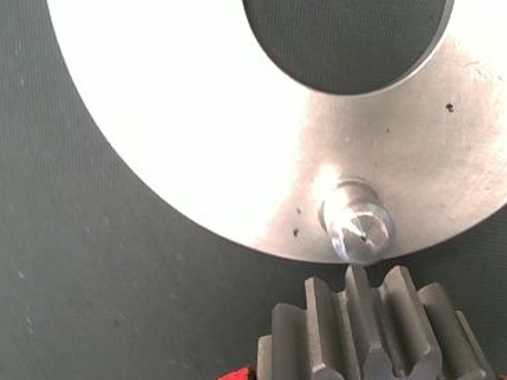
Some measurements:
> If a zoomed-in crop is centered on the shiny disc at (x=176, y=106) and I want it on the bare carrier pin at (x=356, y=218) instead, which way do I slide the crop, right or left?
right
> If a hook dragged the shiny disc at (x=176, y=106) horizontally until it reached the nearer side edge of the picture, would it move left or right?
left
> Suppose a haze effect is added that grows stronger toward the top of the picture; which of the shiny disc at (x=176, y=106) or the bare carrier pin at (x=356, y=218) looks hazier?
the shiny disc
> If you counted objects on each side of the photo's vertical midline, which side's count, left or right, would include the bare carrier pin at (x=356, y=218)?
right
